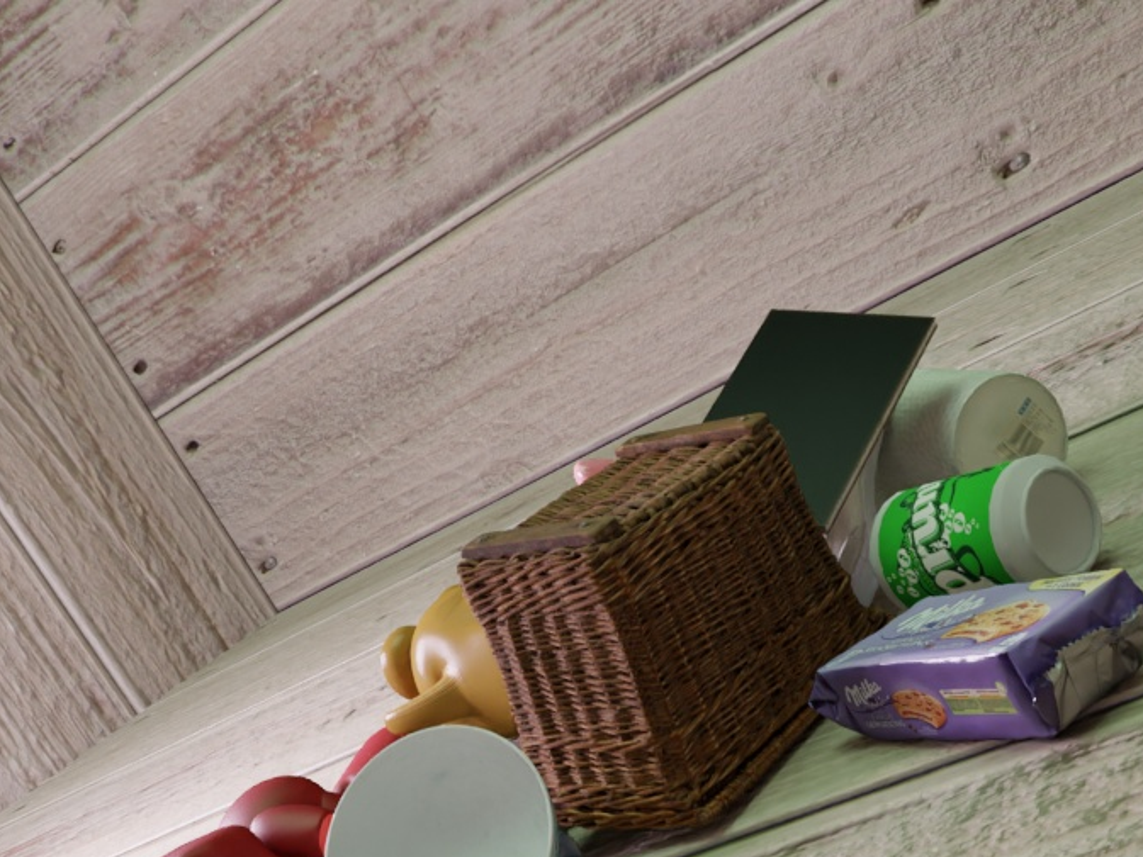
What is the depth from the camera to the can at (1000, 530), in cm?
99.7
